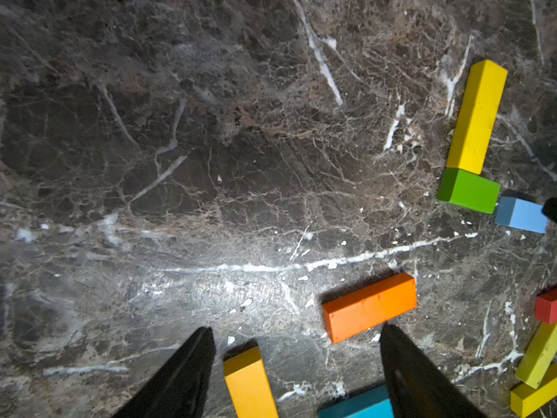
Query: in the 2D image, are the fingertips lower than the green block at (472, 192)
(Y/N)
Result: Y
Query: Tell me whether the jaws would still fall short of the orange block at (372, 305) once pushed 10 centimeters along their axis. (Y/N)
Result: N
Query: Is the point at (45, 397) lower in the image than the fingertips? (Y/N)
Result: Y
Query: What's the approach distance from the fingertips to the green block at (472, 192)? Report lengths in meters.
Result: 0.137 meters
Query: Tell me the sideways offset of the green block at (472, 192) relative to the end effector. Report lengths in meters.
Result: right 0.167 meters
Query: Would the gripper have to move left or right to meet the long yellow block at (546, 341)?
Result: right
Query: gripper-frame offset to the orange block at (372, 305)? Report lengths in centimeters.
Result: right 6.9 centimeters / down 8.0 centimeters / forward 8.3 centimeters
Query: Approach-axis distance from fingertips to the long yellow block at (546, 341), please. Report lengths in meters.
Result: 0.130 meters
